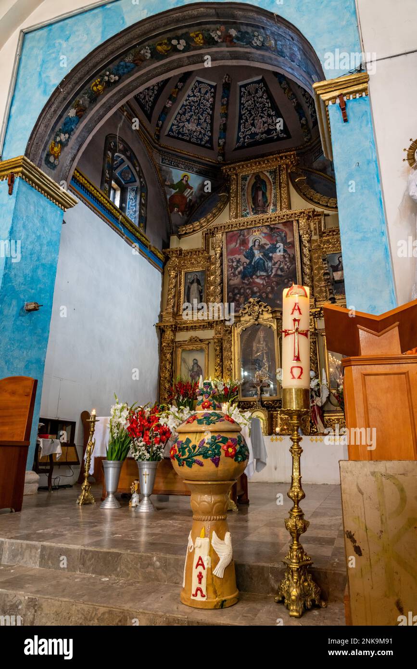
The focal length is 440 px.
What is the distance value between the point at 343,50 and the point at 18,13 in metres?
5.66

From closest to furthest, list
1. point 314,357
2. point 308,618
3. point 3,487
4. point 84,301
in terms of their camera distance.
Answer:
point 308,618 < point 3,487 < point 84,301 < point 314,357

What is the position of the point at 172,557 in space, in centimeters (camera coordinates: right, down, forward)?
(-19, 118, 234)

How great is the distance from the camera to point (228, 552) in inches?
76.2

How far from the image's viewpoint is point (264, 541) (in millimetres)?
2801

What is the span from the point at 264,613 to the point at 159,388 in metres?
9.98

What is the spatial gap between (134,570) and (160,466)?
2.66 meters

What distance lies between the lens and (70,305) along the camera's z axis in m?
8.20

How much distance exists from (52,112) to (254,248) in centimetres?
628

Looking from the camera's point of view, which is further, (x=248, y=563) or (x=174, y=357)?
(x=174, y=357)

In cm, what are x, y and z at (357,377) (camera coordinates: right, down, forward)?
(60, 17, 178)

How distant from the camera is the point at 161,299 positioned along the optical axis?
12.6m

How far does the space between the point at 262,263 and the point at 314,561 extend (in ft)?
32.4

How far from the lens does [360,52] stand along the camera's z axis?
4926 millimetres

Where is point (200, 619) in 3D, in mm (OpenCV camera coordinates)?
(-31, 1137, 1754)

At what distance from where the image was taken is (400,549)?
141 cm

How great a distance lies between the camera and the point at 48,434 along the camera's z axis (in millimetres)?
7109

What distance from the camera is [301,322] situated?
206 cm

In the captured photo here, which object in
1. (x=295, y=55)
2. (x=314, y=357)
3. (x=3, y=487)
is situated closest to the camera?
(x=3, y=487)

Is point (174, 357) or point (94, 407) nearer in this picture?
point (94, 407)

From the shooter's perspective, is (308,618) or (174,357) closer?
(308,618)

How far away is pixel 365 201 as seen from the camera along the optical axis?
14.4ft

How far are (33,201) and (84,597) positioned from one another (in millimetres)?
5794
